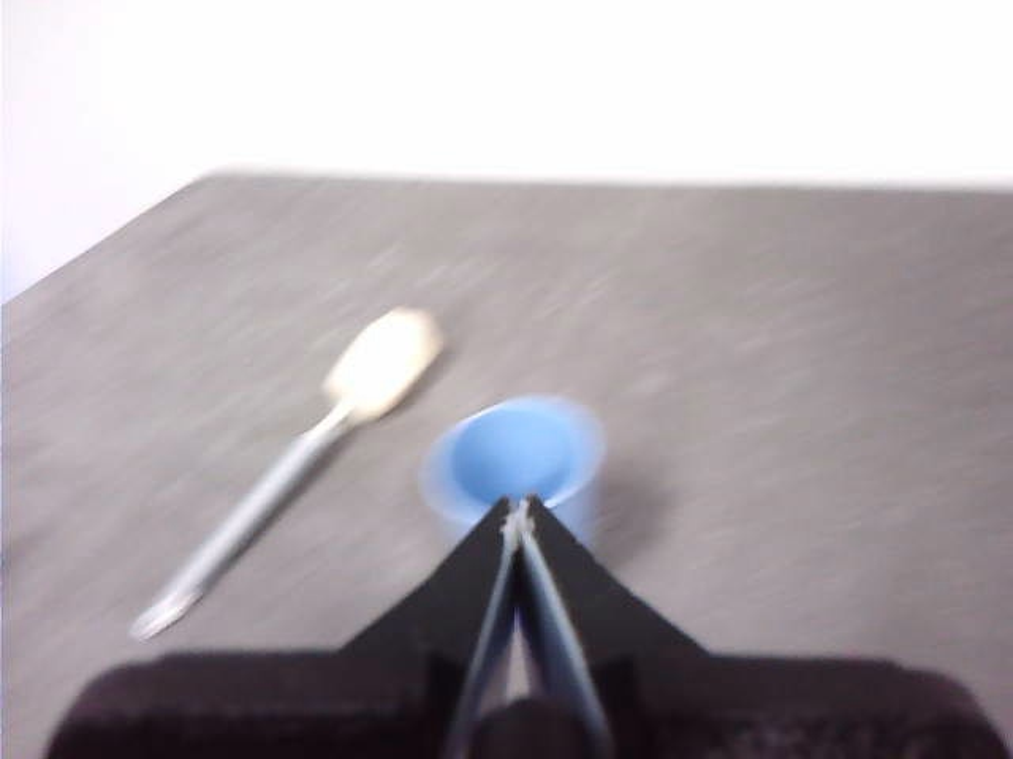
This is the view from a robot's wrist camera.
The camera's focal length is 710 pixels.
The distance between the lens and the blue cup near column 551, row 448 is 40.7 centimeters.
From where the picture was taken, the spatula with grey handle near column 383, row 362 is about 55.0 centimeters away.
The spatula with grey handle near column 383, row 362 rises 5.3 centimeters from the table.
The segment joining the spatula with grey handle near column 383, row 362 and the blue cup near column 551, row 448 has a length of 19.6 centimeters.
